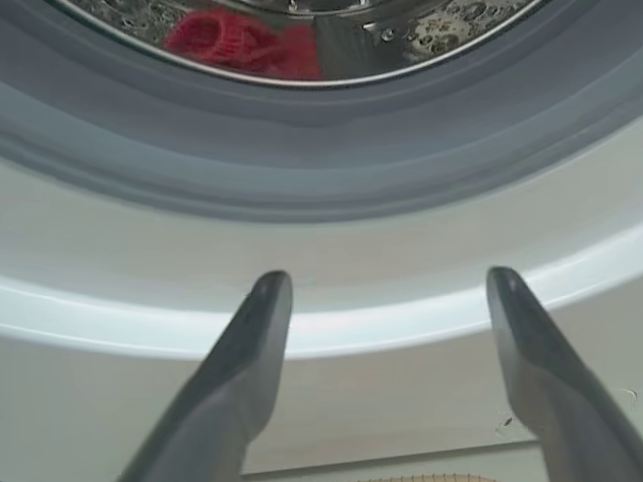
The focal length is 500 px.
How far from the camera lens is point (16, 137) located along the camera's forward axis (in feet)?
0.537

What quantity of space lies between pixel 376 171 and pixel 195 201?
0.067m

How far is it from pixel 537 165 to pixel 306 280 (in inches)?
4.36

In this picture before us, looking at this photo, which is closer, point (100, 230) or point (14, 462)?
point (100, 230)

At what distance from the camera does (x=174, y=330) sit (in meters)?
0.230

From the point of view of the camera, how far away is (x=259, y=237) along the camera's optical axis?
205mm

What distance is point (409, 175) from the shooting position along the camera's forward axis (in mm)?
179

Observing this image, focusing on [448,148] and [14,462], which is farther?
[14,462]

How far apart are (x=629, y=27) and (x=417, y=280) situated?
0.132 m

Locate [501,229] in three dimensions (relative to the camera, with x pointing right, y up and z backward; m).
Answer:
(0.077, 0.005, -0.205)

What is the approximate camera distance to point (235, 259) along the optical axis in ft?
0.707

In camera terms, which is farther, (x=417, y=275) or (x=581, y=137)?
(x=417, y=275)

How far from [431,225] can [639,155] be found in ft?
0.274

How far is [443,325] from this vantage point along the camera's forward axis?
22.6 centimetres

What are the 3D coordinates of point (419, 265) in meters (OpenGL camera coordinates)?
(0.045, -0.011, -0.223)

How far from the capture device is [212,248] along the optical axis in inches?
8.21

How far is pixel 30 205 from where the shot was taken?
0.613ft
